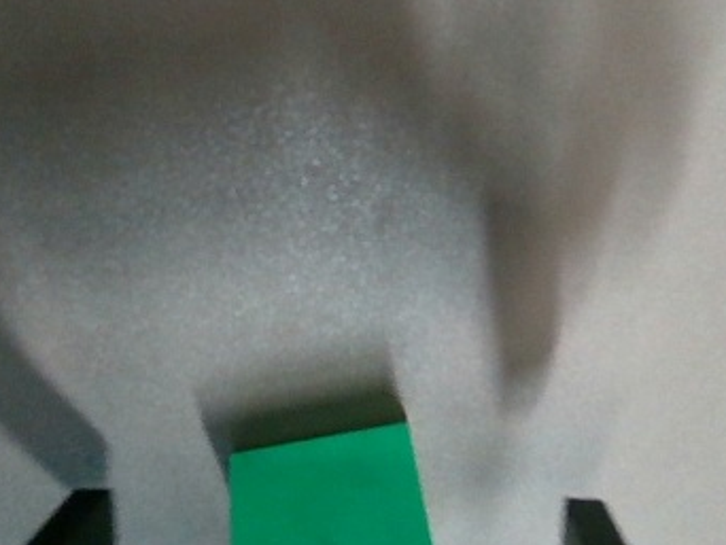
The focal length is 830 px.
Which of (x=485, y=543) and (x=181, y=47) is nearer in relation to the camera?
(x=181, y=47)

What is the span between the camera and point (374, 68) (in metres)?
0.106

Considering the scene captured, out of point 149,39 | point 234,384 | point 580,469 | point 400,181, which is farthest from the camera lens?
point 580,469

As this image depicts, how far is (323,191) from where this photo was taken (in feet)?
0.389

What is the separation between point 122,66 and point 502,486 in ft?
0.401

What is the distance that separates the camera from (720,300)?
14.7 centimetres

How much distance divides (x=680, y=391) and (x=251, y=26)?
4.53 inches

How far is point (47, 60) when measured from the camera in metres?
0.100

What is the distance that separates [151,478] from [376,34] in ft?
0.325

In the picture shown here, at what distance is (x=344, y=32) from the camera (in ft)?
0.335

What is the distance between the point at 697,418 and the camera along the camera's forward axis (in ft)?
0.568

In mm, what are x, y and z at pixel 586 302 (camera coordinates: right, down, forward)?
(39, 5, 143)

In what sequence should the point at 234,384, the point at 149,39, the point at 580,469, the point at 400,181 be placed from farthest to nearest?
the point at 580,469 → the point at 234,384 → the point at 400,181 → the point at 149,39

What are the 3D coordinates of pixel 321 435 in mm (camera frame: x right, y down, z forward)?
(-8, 31, 158)

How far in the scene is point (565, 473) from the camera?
180 mm

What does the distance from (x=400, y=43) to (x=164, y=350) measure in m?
0.065

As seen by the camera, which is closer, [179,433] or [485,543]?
[179,433]

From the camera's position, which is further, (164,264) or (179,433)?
(179,433)

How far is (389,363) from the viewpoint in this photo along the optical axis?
0.482 feet

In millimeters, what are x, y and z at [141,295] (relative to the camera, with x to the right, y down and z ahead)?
(-34, 4, 128)

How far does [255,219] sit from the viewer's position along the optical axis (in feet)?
0.395

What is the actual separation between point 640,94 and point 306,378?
73 mm

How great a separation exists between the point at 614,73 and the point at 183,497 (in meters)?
0.114
